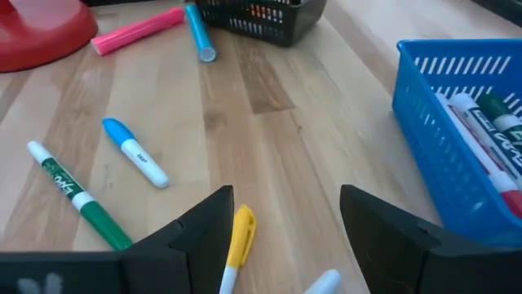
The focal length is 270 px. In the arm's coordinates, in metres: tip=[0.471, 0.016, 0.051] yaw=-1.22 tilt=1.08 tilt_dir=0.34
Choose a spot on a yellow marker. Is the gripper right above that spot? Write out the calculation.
Yellow marker: at (243, 231)
Spot straight below the gripper: (279, 251)
Offset right in the picture ~ -0.021 m
Offset up in the picture ~ 0.009 m
Picture right, in the arm's axes = (cos(yaw), sin(yaw)) = (cos(-1.22), sin(-1.22)) = (0.344, -0.939)
Picture up, in the arm's axes = (-sin(yaw), cos(yaw)) = (0.939, 0.344)
Move = offset right * picture right + offset up * picture up = -0.021 * (0.344, -0.939) + 0.009 * (0.939, 0.344) = (0.001, 0.023) m
Target = tip + move = (0.471, 0.016) + (0.001, 0.023) = (0.472, 0.039) m
Length of the move = sqrt(0.001**2 + 0.023**2) = 0.023 m
Lined up (within 0.02 m)? 0.023 >= 0.02, so no
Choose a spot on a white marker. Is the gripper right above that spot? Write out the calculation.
White marker: at (122, 135)
Spot straight below the gripper: (279, 251)
Offset right in the picture ~ -0.118 m
Offset up in the picture ~ 0.084 m
Picture right, in the arm's axes = (cos(yaw), sin(yaw)) = (cos(-1.22), sin(-1.22)) = (0.344, -0.939)
Picture up, in the arm's axes = (-sin(yaw), cos(yaw)) = (0.939, 0.344)
Move = offset right * picture right + offset up * picture up = -0.118 * (0.344, -0.939) + 0.084 * (0.939, 0.344) = (0.038, 0.140) m
Target = tip + move = (0.471, 0.016) + (0.038, 0.140) = (0.509, 0.156) m
Length of the move = sqrt(0.038**2 + 0.140**2) = 0.145 m
Lined up (within 0.02 m)? 0.145 >= 0.02, so no
